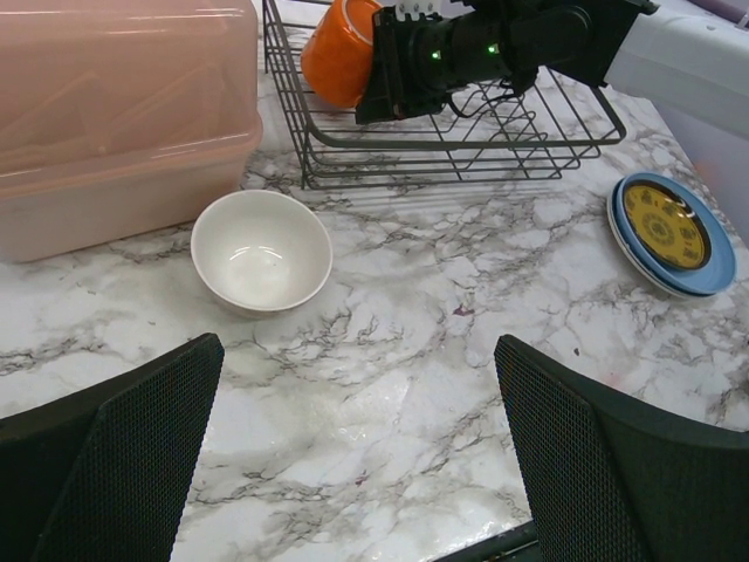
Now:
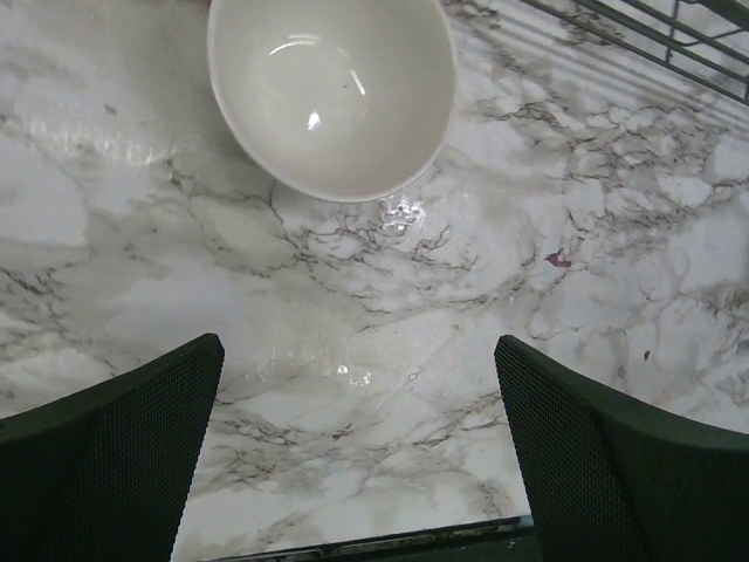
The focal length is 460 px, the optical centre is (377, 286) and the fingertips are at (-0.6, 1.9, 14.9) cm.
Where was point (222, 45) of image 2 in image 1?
[201, 254]
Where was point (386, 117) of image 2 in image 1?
[301, 267]
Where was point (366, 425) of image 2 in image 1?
[378, 468]
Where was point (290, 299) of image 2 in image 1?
[288, 394]
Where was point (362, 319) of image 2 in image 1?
[341, 392]
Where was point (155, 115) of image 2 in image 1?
[176, 318]
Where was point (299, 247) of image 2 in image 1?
[281, 361]
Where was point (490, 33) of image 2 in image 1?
[348, 209]
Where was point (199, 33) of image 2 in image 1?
[189, 270]
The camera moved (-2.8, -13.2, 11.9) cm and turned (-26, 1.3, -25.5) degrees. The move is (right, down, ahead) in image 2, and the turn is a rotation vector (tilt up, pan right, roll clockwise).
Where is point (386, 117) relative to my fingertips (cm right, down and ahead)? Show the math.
In image 1: (301, 267)
Lens distortion: small
Corrected for the turn = (301, 267) rotated by (26, -1.3, 25.5) degrees = (347, 4)
Parallax in y = 4 - 117 = -113 px
Pixels from centre = 4 - 286 = -282 px
Depth = (focal length * move down - pixels from centre * move ahead) / parallax = (460 * (-13.2) - (-282) * 11.9) / (-113) = (-6072 - (-3355.8)) / (-113) = -2716.2 / (-113) = 24.0 cm
Right of the camera = (x - centre x) * depth / focal length = (386 - 377) * 24.0 / 460 = 0.5 cm
Down from the camera = (y - centre y) * depth / focal length = (117 - 286) * 24.0 / 460 = -8.8 cm
Offset = (right, down, depth) - fingertips = (0.5, -8.8, 24.0) - (-0.6, 1.9, 14.9) = (1.1, -10.7, 9.1) cm
Between the fingers? no
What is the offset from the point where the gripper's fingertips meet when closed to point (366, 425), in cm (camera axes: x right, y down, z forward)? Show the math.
In image 1: (378, 468)
Lens distortion: small
Corrected for the turn = (378, 468) rotated by (26, -1.3, 25.5) degrees = (339, 239)
Parallax in y = 239 - 425 = -186 px
Pixels from centre = 239 - 286 = -47 px
Depth = (focal length * move down - pixels from centre * move ahead) / parallax = (460 * (-13.2) - (-47) * 11.9) / (-186) = (-6072 - (-559.3)) / (-186) = -5512.7 / (-186) = 29.6 cm
Right of the camera = (x - centre x) * depth / focal length = (366 - 377) * 29.6 / 460 = -0.7 cm
Down from the camera = (y - centre y) * depth / focal length = (425 - 286) * 29.6 / 460 = 8.9 cm
Offset = (right, down, depth) - fingertips = (-0.7, 8.9, 29.6) - (-0.6, 1.9, 14.9) = (-0.1, 7.0, 14.7) cm
Between the fingers? no
